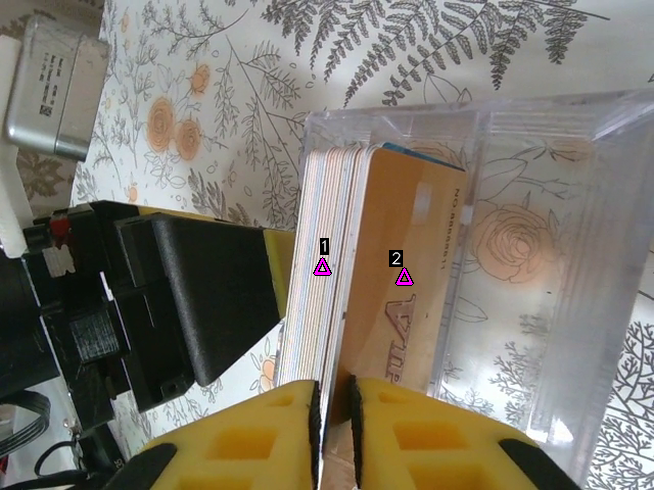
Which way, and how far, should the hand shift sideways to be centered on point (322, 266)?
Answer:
Left by 0.3 centimetres.
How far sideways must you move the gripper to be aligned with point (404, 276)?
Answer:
Right by 1.9 centimetres.
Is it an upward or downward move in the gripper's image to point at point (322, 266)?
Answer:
Up.
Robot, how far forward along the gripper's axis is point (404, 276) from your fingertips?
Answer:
2.3 centimetres.
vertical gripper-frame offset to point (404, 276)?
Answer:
Up by 1.9 centimetres.
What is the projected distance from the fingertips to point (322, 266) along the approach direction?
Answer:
1.3 centimetres.
